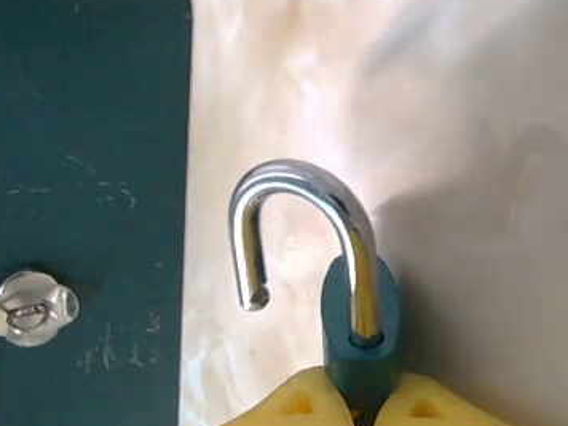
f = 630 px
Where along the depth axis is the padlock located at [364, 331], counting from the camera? Looks like 8.5 centimetres.
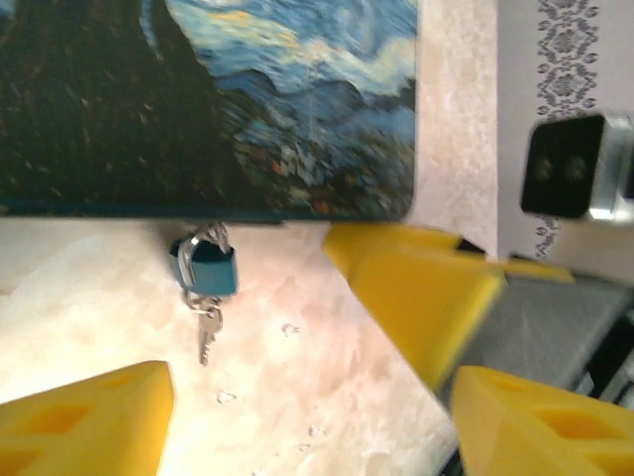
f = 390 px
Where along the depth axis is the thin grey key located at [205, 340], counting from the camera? Looks like 18.1 centimetres.
